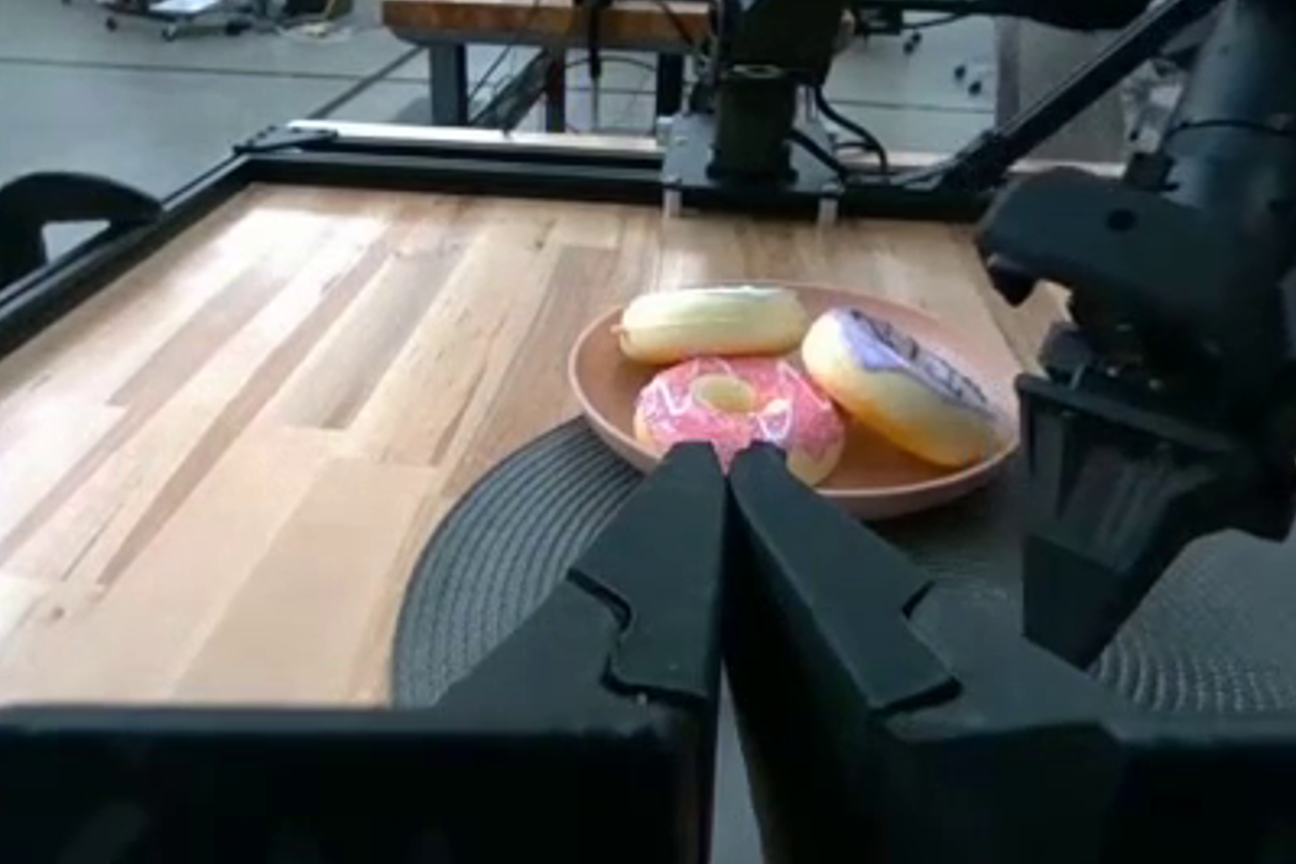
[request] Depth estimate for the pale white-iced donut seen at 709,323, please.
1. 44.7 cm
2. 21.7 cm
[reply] 1. 44.7 cm
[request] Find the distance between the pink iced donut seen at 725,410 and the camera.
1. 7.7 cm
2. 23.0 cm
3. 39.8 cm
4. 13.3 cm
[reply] 3. 39.8 cm
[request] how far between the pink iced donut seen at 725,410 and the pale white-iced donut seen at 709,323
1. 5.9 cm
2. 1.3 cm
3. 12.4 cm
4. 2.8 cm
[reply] 1. 5.9 cm
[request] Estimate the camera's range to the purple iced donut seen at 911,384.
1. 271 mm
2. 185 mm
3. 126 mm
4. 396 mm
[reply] 4. 396 mm
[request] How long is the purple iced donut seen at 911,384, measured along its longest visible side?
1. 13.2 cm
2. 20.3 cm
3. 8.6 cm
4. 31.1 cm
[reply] 3. 8.6 cm
